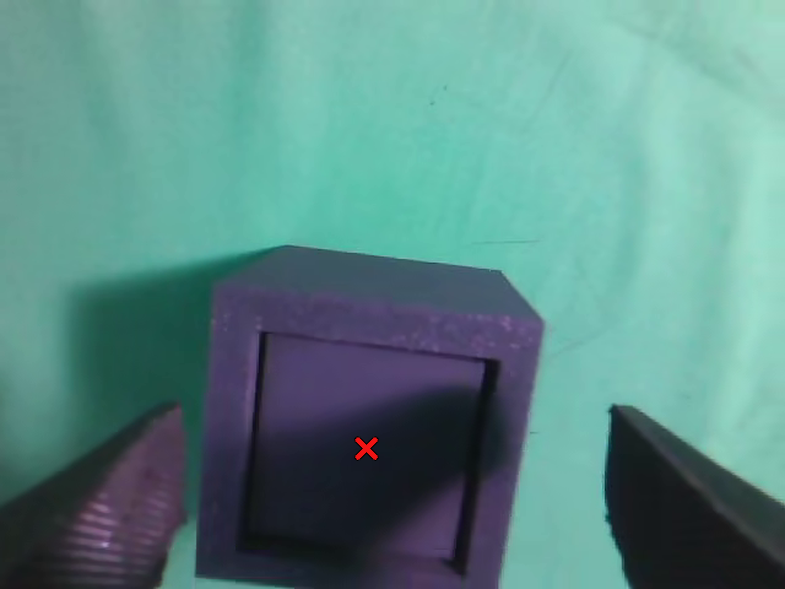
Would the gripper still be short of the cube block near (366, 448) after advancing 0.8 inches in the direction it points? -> yes
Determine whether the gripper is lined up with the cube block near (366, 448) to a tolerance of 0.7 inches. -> no
